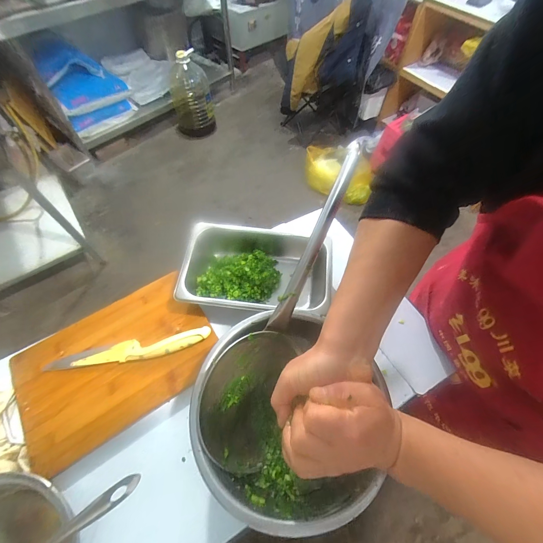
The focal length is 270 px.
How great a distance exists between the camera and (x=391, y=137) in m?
1.649

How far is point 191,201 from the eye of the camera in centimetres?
175.2

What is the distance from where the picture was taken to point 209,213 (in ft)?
5.813

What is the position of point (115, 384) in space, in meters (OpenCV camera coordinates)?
(-0.243, 0.177, 0.417)

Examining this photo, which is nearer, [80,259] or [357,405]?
[357,405]

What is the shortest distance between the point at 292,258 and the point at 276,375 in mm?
230

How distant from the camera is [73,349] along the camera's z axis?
0.441 metres

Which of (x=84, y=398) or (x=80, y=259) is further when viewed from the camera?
(x=80, y=259)

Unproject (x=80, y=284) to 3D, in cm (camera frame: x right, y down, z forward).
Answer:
(-106.7, 7.1, 149.6)

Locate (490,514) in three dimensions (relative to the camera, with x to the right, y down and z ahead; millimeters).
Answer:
(174, 194, 213)

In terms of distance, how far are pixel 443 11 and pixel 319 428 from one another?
221.2cm

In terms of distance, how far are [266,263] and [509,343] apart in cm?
36.6

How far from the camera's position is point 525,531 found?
19.8cm

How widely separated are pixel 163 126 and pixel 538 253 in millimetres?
2553

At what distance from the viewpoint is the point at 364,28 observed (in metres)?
1.611

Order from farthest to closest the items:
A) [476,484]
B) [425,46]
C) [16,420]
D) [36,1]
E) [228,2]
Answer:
1. [228,2]
2. [425,46]
3. [36,1]
4. [16,420]
5. [476,484]

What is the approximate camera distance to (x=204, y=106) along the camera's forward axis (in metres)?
2.055

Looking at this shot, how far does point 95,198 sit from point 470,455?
215.2 centimetres

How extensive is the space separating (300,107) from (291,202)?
2.239 feet

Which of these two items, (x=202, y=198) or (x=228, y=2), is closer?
(x=202, y=198)

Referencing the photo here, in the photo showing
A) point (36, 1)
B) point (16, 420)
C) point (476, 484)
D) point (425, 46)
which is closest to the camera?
point (476, 484)

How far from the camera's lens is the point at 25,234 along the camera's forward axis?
1.373 m

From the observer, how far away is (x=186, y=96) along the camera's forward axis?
80.65 inches
